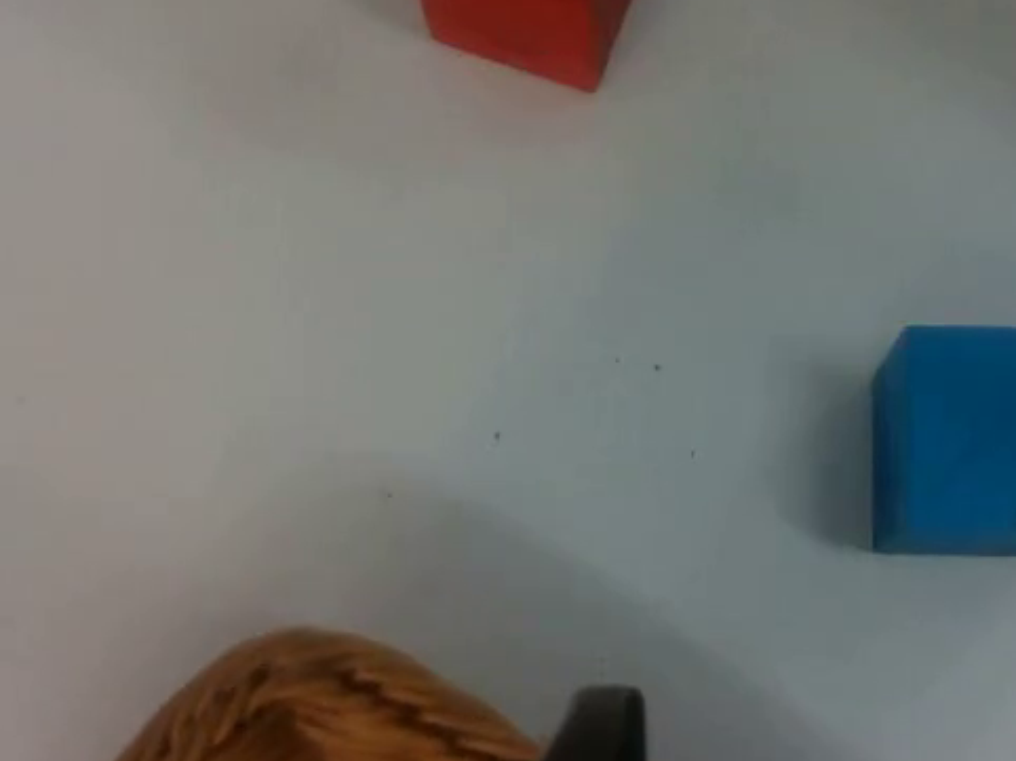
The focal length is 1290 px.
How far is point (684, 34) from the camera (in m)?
0.369
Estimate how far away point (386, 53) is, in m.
0.367
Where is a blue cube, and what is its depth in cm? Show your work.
Pixel: (995, 422)
Edges: (1000, 327), (1000, 553)
Size in the image = 553 - 327 = 226 px
Physical size ≈ 5.4 cm
Distance from the camera = focal length * physical size / size in the image = 1290 * 5.4 / 226 = 30.8 cm
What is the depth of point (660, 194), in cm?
35.8
